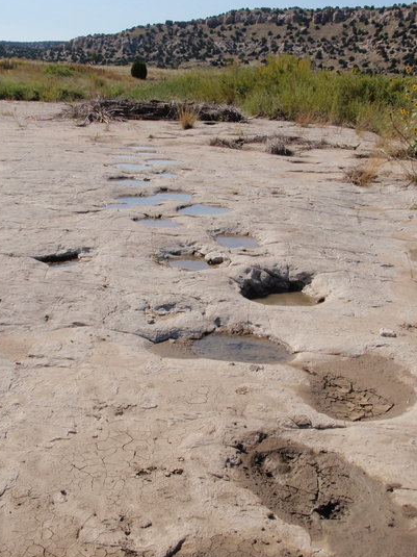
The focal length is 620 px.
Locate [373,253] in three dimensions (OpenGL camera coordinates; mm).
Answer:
(1232, 186, -4631)

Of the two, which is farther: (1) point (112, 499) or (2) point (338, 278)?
(2) point (338, 278)

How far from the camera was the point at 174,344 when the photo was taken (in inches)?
122

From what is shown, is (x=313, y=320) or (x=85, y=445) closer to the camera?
(x=85, y=445)

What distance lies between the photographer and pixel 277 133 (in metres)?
11.1

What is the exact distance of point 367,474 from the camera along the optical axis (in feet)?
7.13

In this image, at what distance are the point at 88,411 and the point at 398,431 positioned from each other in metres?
1.21

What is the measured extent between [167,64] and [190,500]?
6037 centimetres

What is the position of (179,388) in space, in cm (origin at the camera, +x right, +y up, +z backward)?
(-12, -47, -262)

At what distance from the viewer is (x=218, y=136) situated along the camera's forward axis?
427 inches

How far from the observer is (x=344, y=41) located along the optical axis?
5112 centimetres

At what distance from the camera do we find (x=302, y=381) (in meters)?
2.77

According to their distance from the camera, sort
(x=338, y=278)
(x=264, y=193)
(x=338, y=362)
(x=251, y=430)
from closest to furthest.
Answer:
(x=251, y=430), (x=338, y=362), (x=338, y=278), (x=264, y=193)

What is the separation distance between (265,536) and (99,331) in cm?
151

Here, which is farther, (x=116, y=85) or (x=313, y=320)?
(x=116, y=85)

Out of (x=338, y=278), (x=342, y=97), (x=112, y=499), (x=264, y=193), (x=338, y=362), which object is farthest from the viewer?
(x=342, y=97)

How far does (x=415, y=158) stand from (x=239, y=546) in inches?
297

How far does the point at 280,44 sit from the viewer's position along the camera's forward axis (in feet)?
184

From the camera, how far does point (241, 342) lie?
3.17 m

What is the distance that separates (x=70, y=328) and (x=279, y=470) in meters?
1.39

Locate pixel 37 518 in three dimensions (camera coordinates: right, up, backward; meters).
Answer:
(-0.52, -0.73, -1.88)

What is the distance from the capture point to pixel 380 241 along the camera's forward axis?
16.4ft

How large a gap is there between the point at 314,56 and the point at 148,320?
4982 cm
